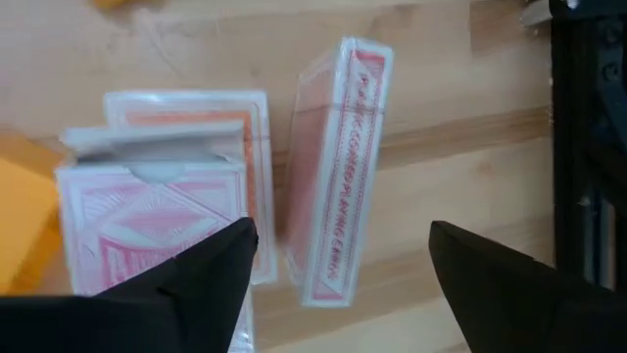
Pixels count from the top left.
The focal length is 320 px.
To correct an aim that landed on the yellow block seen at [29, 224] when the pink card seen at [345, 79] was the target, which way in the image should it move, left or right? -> right
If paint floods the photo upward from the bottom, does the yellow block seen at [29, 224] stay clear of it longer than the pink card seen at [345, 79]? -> no
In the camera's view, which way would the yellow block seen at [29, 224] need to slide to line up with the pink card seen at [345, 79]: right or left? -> right
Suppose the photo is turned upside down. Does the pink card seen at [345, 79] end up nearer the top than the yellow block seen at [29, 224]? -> no
